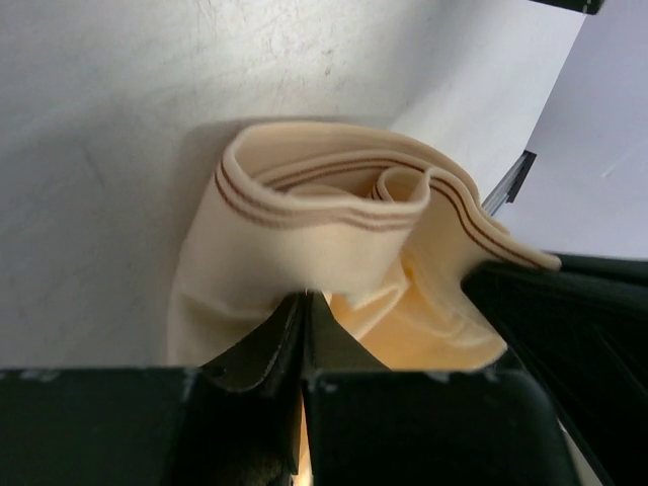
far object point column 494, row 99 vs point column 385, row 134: point column 494, row 99
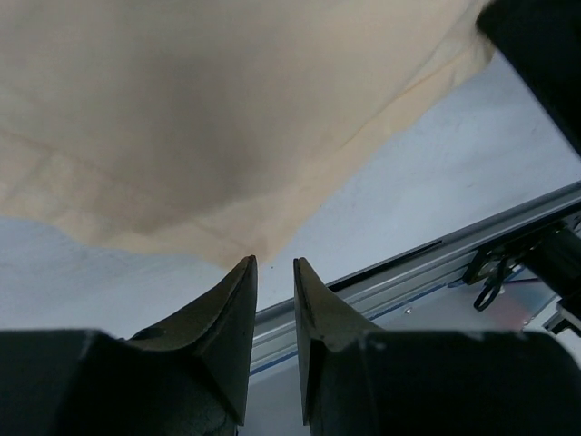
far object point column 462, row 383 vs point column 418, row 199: point column 418, row 199
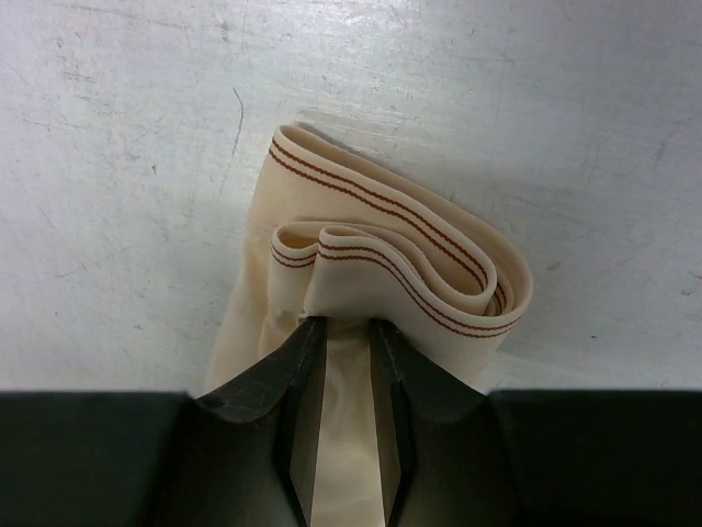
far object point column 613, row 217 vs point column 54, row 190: point column 54, row 190
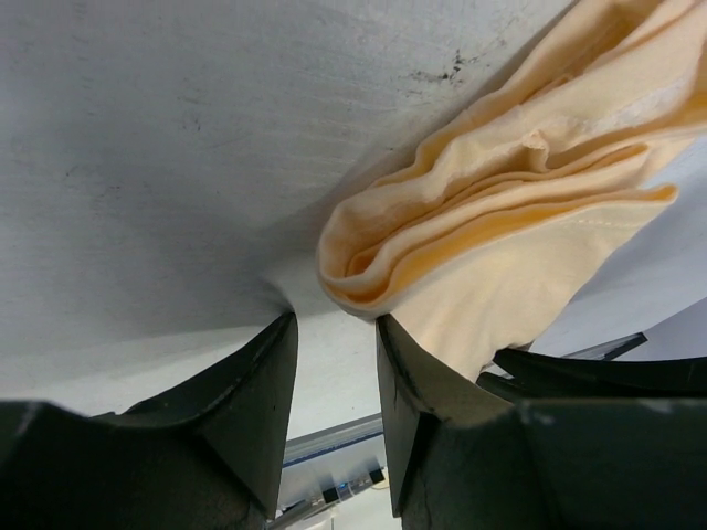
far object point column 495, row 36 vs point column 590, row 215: point column 590, row 215
